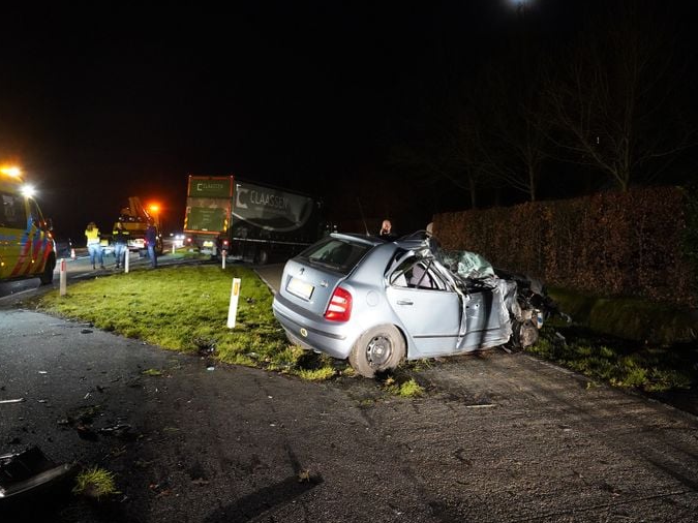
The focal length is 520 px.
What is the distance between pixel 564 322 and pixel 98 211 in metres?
58.3

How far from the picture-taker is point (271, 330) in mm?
7881

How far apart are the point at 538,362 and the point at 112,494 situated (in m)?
5.25

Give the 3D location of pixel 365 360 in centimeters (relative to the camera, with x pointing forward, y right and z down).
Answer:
(562, 18, 107)

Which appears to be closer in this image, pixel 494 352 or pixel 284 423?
pixel 284 423

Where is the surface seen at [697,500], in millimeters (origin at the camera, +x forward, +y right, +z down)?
(3269, 2235, 1536)

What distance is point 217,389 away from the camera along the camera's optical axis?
5195 mm

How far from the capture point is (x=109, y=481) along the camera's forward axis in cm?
325

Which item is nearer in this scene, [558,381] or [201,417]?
[201,417]

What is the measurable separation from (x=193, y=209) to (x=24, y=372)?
1563 centimetres

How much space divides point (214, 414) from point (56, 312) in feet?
19.6

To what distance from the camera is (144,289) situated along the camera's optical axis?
11856 mm

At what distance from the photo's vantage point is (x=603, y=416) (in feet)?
15.6

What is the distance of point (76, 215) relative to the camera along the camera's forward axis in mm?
54821

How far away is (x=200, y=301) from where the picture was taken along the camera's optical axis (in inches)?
412

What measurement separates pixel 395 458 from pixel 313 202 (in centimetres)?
2255

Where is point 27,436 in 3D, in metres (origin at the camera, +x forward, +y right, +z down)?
(3.92, -2.41, 1.31)

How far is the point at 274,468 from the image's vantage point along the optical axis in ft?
11.7

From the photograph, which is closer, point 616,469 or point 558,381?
point 616,469

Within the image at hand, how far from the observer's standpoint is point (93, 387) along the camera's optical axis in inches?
200

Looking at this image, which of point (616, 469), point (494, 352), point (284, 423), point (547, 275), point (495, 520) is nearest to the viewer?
point (495, 520)

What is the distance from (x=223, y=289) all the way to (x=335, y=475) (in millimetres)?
9254

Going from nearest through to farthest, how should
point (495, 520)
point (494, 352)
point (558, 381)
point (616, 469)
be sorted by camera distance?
1. point (495, 520)
2. point (616, 469)
3. point (558, 381)
4. point (494, 352)
